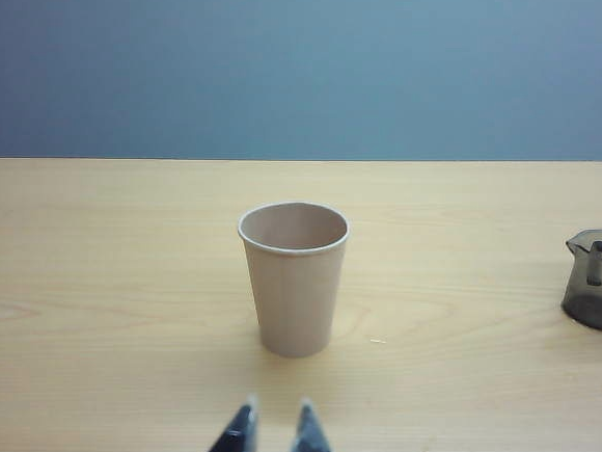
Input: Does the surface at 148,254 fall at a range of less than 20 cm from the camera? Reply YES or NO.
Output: NO
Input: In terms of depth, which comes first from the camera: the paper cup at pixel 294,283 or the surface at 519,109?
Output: paper cup at pixel 294,283
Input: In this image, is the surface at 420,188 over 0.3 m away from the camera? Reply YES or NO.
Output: YES
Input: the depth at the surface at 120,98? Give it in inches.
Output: 27.2
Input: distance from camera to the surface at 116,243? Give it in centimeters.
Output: 48.9
